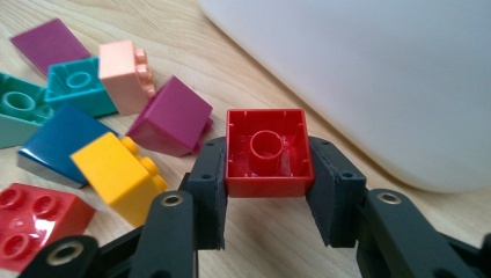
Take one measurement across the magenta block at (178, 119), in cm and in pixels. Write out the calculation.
Real size ~ 3.8 cm
Edges: (155, 150), (197, 95)
Size in pixels = sqrt((197 - 155)**2 + (150 - 95)**2) = 69 px
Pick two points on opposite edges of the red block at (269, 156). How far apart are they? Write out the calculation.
Real size ~ 3.3 cm
Edges: (269, 109), (269, 196)
Size in pixels = 196 - 109 = 87 px
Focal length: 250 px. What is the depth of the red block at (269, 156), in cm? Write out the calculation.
Depth = focal length * real size / size in pixels = 250 * 3.3 / 87 = 9.5 cm
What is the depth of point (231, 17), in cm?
17.3
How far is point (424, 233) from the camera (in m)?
0.05
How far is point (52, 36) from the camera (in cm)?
16.3
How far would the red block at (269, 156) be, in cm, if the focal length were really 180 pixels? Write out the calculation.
Depth = focal length * real size / size in pixels = 180 * 3.3 / 87 = 6.8 cm
